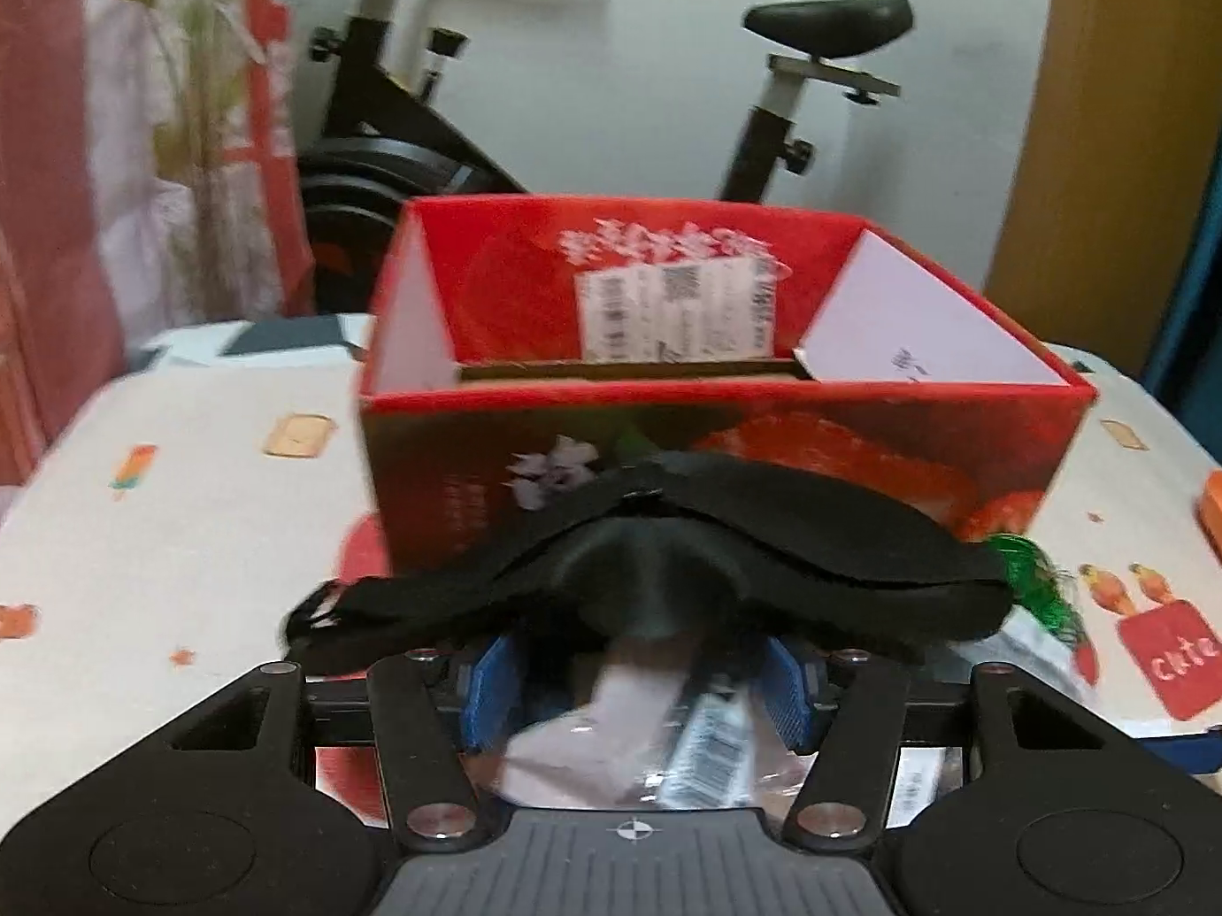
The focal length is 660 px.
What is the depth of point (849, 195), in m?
1.115
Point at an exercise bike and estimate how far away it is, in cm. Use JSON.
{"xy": [385, 149], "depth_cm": 77.9}
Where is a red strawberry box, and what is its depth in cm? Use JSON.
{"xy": [552, 341], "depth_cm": 41.3}
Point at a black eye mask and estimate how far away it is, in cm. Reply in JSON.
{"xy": [680, 541], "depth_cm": 14.0}
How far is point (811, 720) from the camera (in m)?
0.090
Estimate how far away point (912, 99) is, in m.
0.863
